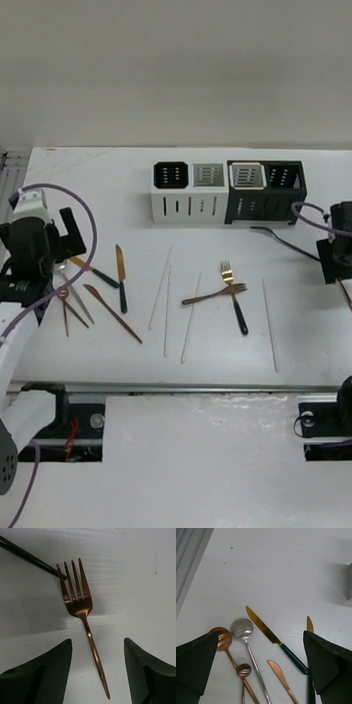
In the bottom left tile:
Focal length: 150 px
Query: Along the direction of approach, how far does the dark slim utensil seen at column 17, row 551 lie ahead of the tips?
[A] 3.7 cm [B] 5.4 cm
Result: [A]
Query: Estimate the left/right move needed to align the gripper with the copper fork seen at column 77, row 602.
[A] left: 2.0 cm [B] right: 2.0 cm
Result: [A]
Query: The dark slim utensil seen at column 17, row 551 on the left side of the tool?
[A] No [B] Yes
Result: [B]
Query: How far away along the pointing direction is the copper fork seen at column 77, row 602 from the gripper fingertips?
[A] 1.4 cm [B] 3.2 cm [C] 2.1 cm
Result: [B]
